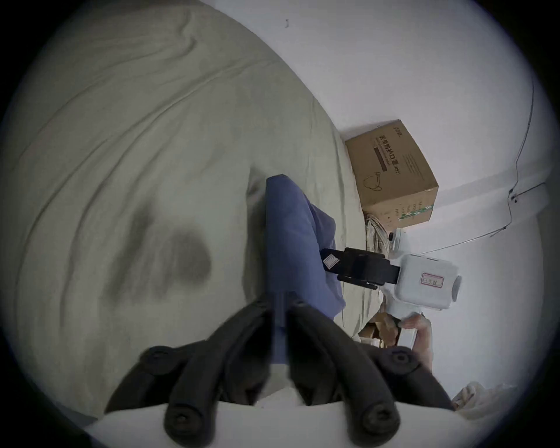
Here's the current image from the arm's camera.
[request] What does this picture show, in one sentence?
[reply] It shows a wide-angle view of two grippers, one of them held by a hand, working around a blue cloth on a pale green covered surface.
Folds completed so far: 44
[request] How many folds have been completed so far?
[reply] 44 folds have been completed so far.
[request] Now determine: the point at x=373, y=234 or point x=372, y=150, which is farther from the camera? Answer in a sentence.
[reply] Between the point at x=373, y=234 and point x=372, y=150, the one lying at greater depth is point x=372, y=150.
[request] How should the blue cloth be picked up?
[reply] Pinch a raised fold and lift gently.
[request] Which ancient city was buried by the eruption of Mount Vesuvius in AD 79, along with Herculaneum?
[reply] Pompeii was buried by the eruption along with Herculaneum.
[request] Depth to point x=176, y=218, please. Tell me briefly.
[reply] The camera is separated from point x=176, y=218 by 123 mm.
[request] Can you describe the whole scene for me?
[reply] A blue folded cloth lies on a wrinkled, pale green covered surface, with dark gripper fingers in the foreground. On the right, a hand holds a white and black device whose tip reaches the cloth. A brown cardboard box stands behind it, near a white wall with a thin cable.
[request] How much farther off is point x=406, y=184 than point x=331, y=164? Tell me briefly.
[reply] The extra depth of point x=406, y=184 over point x=331, y=164 is 196 mm.
